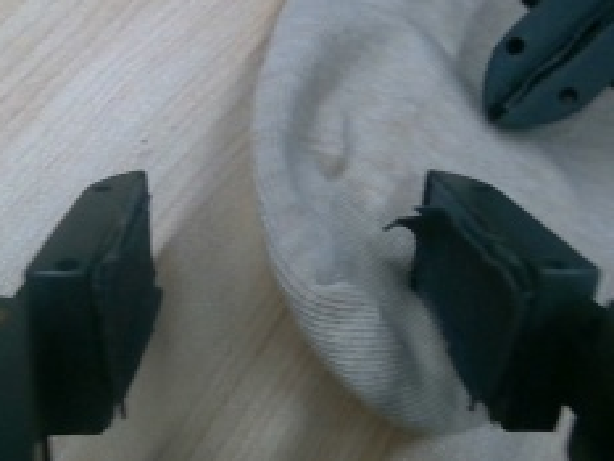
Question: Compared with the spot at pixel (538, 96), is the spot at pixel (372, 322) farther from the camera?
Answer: No

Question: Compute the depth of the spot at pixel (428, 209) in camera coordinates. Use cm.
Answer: Estimated at 8.8 cm.

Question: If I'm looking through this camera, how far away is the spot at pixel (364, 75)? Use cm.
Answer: 10.5 cm.

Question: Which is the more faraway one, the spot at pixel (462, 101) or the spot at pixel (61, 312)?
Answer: That's the spot at pixel (462, 101).

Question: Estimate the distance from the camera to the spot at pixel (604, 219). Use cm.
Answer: 10.9 cm, roughly.

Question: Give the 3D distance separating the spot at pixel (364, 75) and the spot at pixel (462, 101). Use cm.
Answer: I'd say 1.8 cm.

